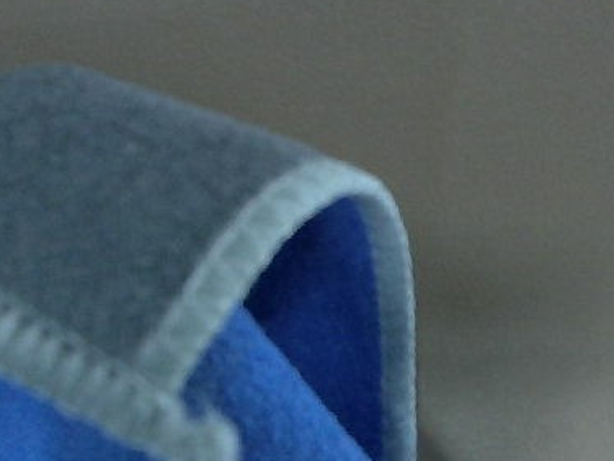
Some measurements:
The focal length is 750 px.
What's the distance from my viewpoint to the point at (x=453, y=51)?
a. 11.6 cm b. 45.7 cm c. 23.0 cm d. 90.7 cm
a
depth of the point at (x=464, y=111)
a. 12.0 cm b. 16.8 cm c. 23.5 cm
a
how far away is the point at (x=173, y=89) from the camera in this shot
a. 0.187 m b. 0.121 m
b
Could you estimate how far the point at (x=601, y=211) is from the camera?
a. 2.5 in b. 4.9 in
b
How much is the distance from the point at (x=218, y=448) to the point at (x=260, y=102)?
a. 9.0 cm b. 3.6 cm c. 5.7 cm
c
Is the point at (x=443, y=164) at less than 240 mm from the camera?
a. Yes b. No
a
